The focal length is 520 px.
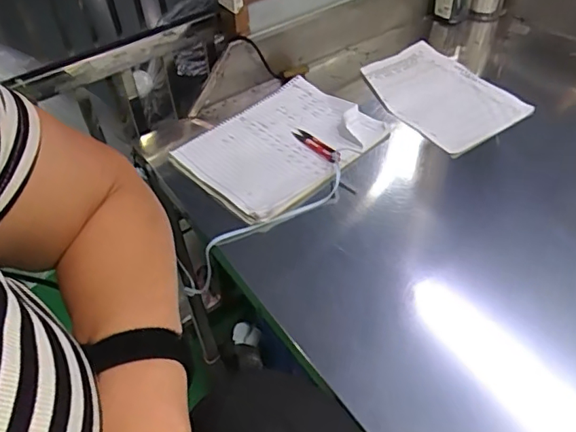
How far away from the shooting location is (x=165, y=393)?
285mm

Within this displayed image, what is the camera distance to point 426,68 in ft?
3.047

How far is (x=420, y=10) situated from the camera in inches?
39.89

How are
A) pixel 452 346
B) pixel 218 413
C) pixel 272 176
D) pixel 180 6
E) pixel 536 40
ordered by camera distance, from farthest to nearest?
pixel 452 346, pixel 180 6, pixel 536 40, pixel 272 176, pixel 218 413

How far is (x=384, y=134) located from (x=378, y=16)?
29.1 centimetres

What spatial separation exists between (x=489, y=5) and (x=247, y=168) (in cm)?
62.8

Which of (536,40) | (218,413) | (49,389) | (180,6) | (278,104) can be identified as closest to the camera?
(49,389)

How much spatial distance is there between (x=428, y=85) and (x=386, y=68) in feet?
0.282

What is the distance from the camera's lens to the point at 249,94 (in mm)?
922

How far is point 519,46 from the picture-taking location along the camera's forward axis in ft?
3.355

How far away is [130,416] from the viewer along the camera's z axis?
0.263 m

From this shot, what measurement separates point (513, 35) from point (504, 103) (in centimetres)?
23.3

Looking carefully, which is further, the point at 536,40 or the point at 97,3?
the point at 97,3

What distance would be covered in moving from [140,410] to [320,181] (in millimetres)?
521

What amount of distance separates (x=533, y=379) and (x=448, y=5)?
137.3 cm

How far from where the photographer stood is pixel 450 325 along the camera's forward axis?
1.902 meters

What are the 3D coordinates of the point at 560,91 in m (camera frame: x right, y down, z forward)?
(0.551, -0.252, 1.056)

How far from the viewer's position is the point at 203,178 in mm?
766

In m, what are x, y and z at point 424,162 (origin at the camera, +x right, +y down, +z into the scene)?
(0.221, -0.088, 0.848)

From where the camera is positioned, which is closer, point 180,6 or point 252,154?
point 252,154

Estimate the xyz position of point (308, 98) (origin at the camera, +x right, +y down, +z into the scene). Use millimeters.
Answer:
(33, -197, 872)

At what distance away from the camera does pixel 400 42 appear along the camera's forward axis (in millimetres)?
1002

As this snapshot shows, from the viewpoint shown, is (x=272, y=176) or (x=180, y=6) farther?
(x=180, y=6)
